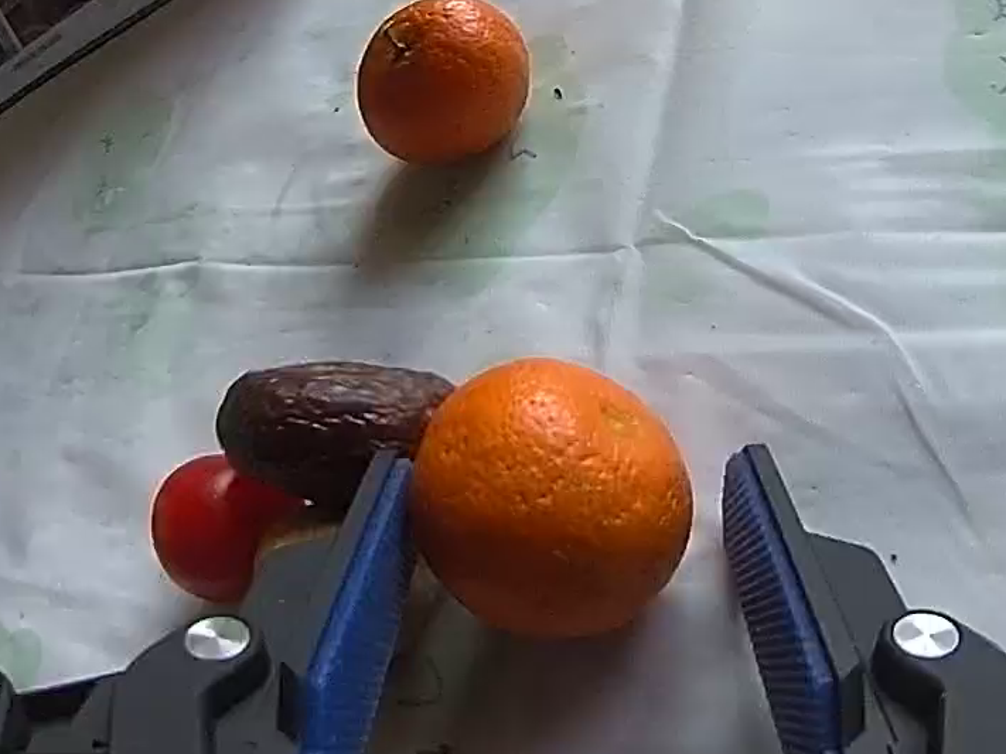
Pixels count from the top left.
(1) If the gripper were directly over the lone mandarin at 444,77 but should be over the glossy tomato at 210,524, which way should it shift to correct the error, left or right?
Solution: left
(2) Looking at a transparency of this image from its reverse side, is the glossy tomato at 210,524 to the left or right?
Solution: right
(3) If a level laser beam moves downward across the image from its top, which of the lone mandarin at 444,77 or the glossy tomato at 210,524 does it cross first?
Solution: the lone mandarin
